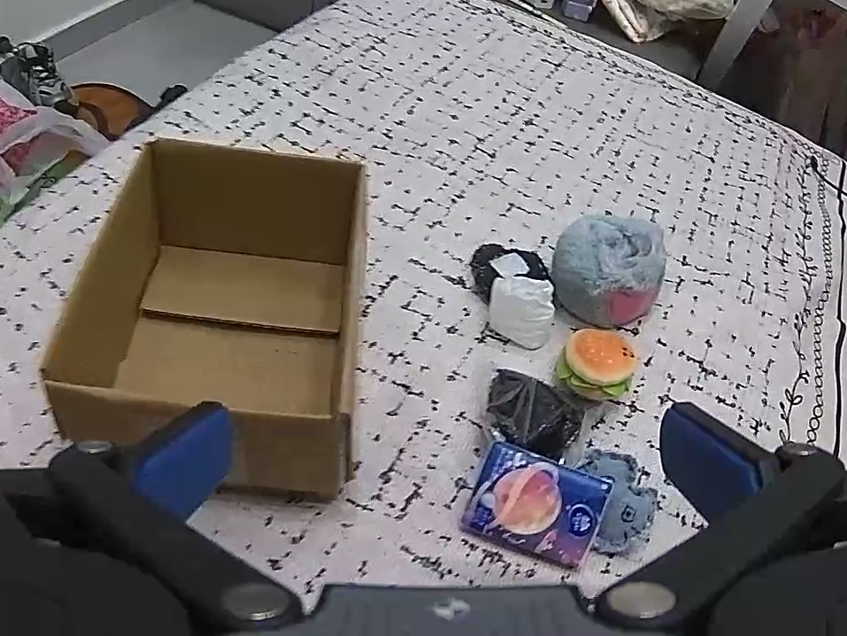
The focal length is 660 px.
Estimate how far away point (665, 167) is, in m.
0.663
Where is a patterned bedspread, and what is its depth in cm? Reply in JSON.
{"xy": [497, 125], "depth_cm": 66.8}
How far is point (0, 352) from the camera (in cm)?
35.2
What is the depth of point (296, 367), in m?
0.411
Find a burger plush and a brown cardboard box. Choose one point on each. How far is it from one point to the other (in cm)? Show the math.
Burger plush: at (596, 365), depth ≈ 40.5 cm
Brown cardboard box: at (222, 273), depth ≈ 45.2 cm
Offset in the image plane ≈ 26.1 cm
Depth offset = 45.2 - 40.5 = 4.7 cm
Straight-line distance = sqrt(offset in the image plane^2 + depth offset^2) = sqrt(26.1^2 + 4.7^2) = 26.5 cm
